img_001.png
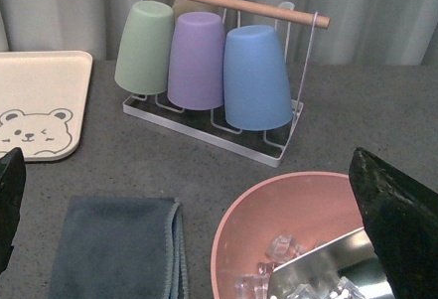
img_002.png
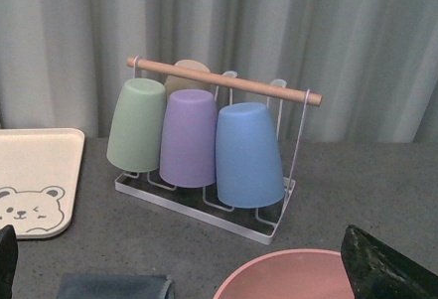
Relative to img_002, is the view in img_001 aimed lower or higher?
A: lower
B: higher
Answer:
A
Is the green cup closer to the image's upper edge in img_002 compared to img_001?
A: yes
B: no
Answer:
B
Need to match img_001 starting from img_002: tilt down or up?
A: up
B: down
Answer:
B
